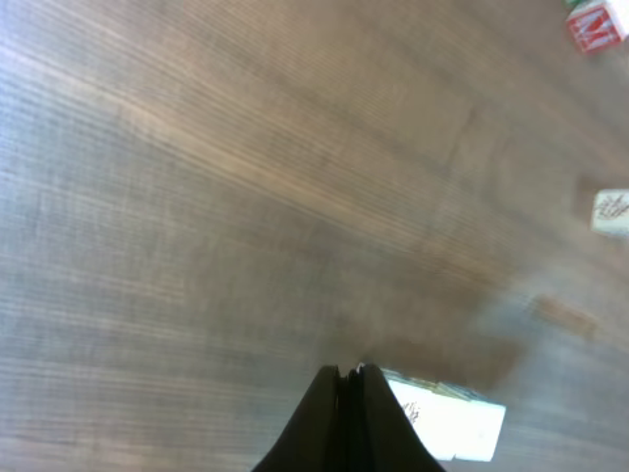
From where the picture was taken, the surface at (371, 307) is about 0.225 m away.
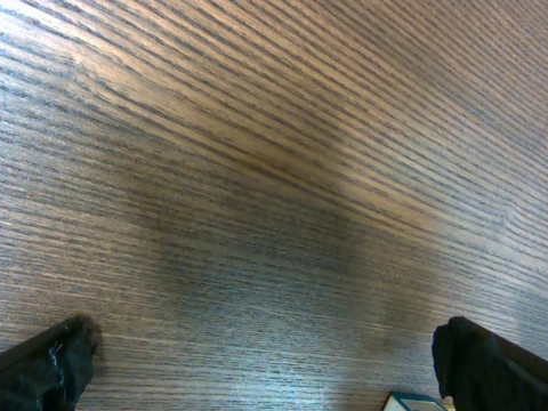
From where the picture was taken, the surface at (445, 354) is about 0.095 m away.
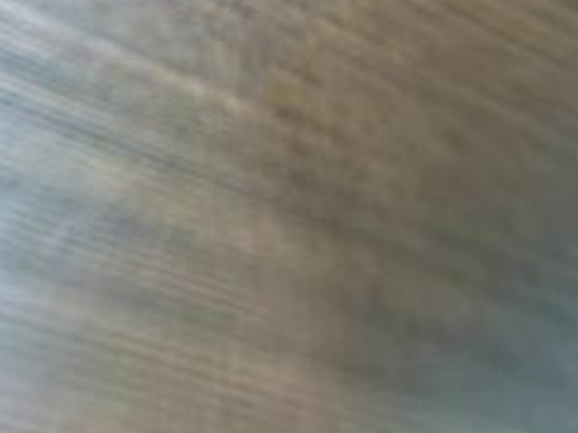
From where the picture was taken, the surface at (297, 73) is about 0.109 m away.
